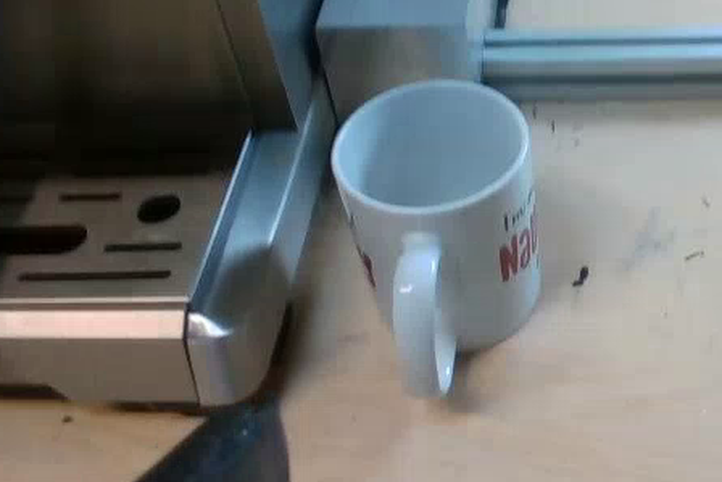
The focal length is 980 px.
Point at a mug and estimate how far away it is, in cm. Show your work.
Location: (469, 252)
Opposite edges: (408, 86), (494, 342)
Size in pixels = √((494 − 408)² + (342 − 86)²) = 270 px
True size ≈ 11.9 cm
Depth = focal length × true size / size in pixels = 980 × 11.9 / 270 = 43.2 cm
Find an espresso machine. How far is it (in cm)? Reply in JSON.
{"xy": [131, 13], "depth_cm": 43.7}
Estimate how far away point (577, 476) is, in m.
0.397
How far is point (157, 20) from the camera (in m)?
0.438
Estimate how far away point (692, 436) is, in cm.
40.5
